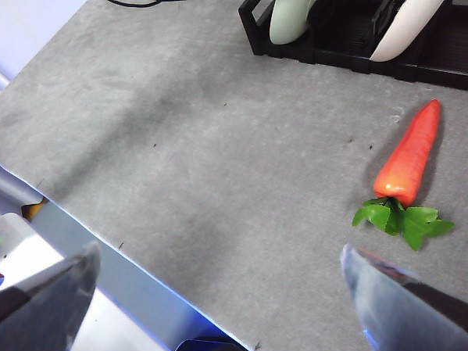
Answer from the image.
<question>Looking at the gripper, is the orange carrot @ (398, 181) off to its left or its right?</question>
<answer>Hmm, right.</answer>
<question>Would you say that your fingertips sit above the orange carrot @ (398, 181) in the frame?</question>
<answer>No.</answer>
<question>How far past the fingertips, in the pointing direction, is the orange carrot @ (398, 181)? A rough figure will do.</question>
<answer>8 inches forward.</answer>
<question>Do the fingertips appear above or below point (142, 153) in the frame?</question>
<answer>In the frame, the fingertips are below point (142, 153).</answer>
